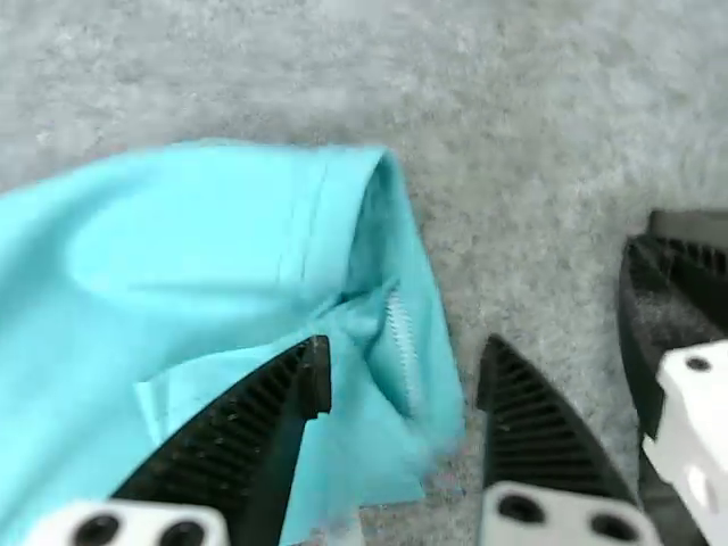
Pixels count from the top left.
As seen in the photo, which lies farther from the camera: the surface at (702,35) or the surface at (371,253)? the surface at (702,35)
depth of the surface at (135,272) 6.6 inches
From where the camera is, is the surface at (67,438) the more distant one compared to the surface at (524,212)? no
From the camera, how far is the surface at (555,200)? 8.3 inches
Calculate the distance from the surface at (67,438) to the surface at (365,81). 6.3 inches
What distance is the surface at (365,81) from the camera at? 7.7 inches
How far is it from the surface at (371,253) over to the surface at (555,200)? 3.3 inches
